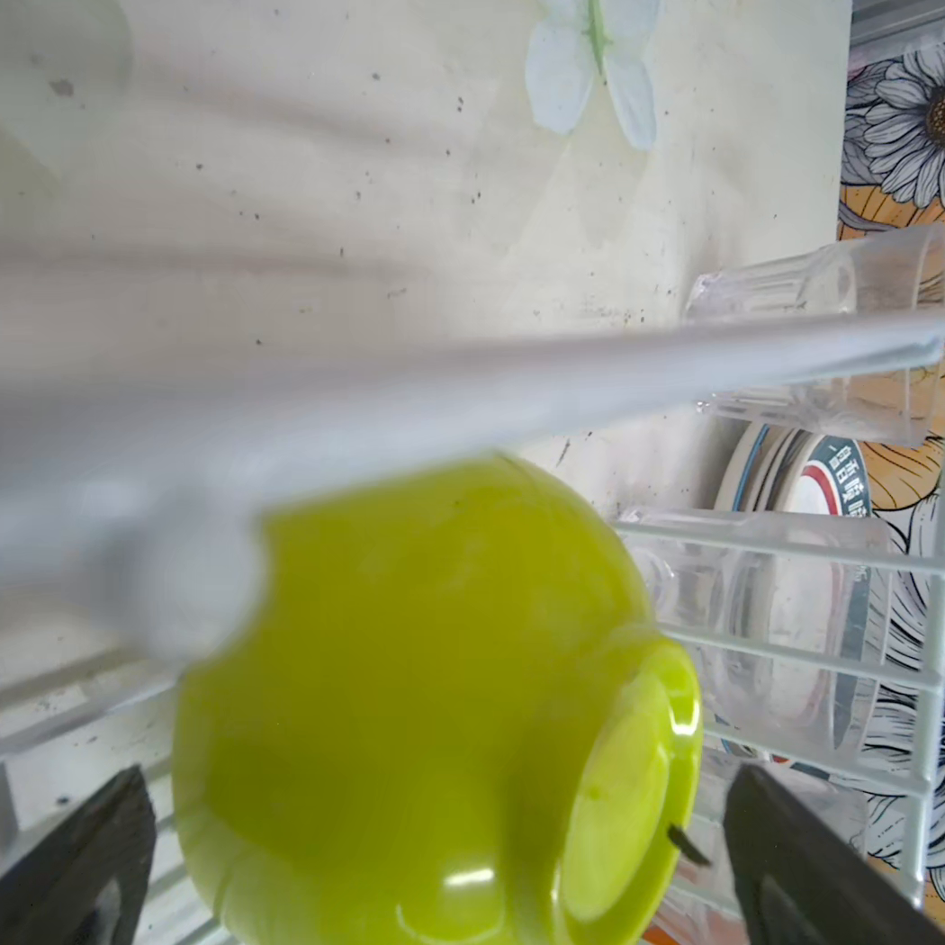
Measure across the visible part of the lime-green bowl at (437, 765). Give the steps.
Real span ≈ 9.4 cm
Edge pixels: (175, 818), (694, 672)
Span in the image = √((694 − 175)² + (818 − 672)²) = 539 px
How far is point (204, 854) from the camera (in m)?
0.099
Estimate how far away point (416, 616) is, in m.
0.095
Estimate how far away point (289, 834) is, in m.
0.090
